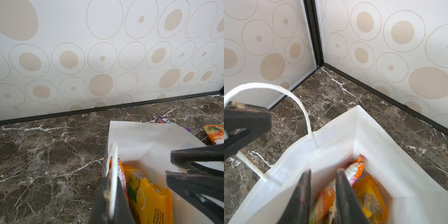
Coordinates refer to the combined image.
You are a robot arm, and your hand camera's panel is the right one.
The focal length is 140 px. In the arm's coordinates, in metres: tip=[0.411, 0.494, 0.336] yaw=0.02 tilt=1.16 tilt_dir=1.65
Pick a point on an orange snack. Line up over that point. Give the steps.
Orange snack: pixel (354, 168)
Where the gripper would land: (340, 209)
Gap right in the image ≈ 0.037 m
Gap up in the image ≈ 0.050 m
Image right, in the arm's axes = (cos(yaw), sin(yaw)) = (cos(0.02), sin(0.02)) = (1.000, 0.020)
Image up, in the arm's axes = (-sin(yaw), cos(yaw)) = (-0.020, 1.000)
Move = gap right × image right + gap up × image up = 0.037 × (1.000, 0.020) + 0.050 × (-0.020, 1.000) = (0.036, 0.051) m
Target = tip + move = (0.411, 0.494) + (0.036, 0.051) = (0.447, 0.545) m
Length of the move = √(0.036² + 0.051²) = 0.062 m
Already lined up (within 0.02 m)? 0.062 ≥ 0.02, so no
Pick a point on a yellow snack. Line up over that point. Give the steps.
Yellow snack: pixel (369, 192)
Where the gripper would land: (340, 209)
Gap right in the image ≈ 0.064 m
Gap up in the image ≈ 0.021 m
Image right, in the arm's axes = (cos(yaw), sin(yaw)) = (cos(0.02), sin(0.02)) = (1.000, 0.020)
Image up, in the arm's axes = (-sin(yaw), cos(yaw)) = (-0.020, 1.000)
Move = gap right × image right + gap up × image up = 0.064 × (1.000, 0.020) + 0.021 × (-0.020, 1.000) = (0.064, 0.022) m
Target = tip + move = (0.411, 0.494) + (0.064, 0.022) = (0.475, 0.516) m
Length of the move = √(0.064² + 0.022²) = 0.068 m
Already lined up (within 0.02 m)? 0.068 ≥ 0.02, so no
